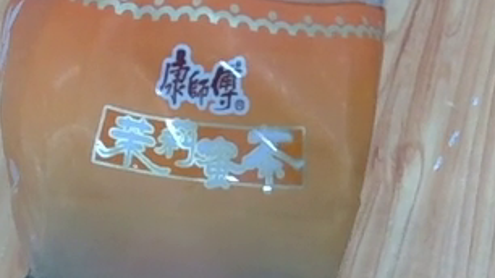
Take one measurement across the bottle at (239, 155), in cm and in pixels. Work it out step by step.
Real size ≈ 4.3 cm
Opposite edges: (7, 155), (368, 155)
Apparent size = 368 - 7 = 361 px
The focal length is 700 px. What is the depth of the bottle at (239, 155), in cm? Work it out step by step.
Depth = focal length × real size / apparent size = 700 × 4.3 / 361 = 8.3 cm
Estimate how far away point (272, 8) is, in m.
0.080
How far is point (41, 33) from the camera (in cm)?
8.5
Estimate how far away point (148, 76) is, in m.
0.081
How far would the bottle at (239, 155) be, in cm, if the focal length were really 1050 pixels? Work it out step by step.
Depth = focal length × real size / apparent size = 1050 × 4.3 / 361 = 12.5 cm
